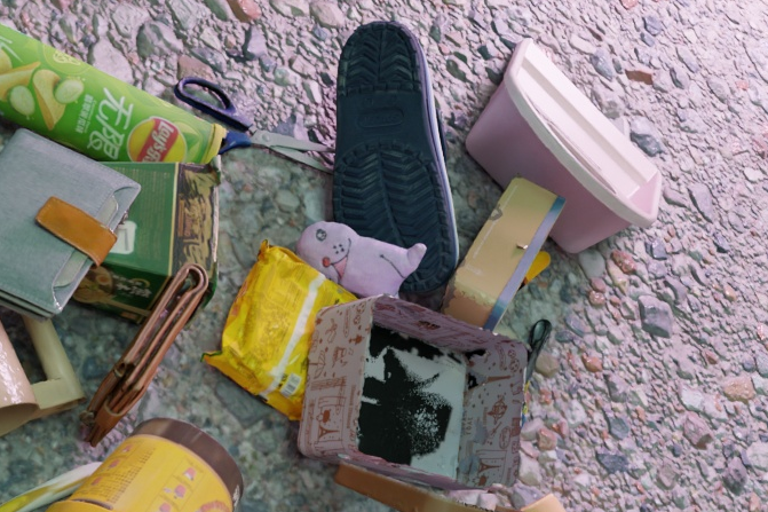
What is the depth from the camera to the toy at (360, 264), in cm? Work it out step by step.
Opposite edges: (295, 245), (413, 273)
Physical size across the view ≈ 10.5 cm
Size in the image = √((413 − 295)² + (273 − 245)²) = 121 px
Focal length ≈ 1050 px
Depth = focal length × physical size ÷ size in the image = 1050 × 10.5 ÷ 121 = 91.1 cm
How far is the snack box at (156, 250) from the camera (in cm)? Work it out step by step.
Opposite edges: (139, 163), (139, 321)
Physical size across the view ≈ 12.1 cm
Size in the image = 321 − 163 = 158 px
Depth = focal length × physical size ÷ size in the image = 1050 × 12.1 ÷ 158 = 80.4 cm
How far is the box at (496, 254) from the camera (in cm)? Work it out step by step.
Opposite edges: (545, 189), (465, 322)
Physical size across the view ≈ 14.3 cm
Size in the image = √((545 − 465)² + (322 − 189)²) = 155 px
Depth = focal length × physical size ÷ size in the image = 1050 × 14.3 ÷ 155 = 96.9 cm
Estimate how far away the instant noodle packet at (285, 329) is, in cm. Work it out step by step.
Opposite edges: (314, 268), (249, 392)
Physical size across the view ≈ 11.6 cm
Size in the image = √((314 − 249)² + (392 − 268)²) = 140 px
Depth = focal length × physical size ÷ size in the image = 1050 × 11.6 ÷ 140 = 87.0 cm
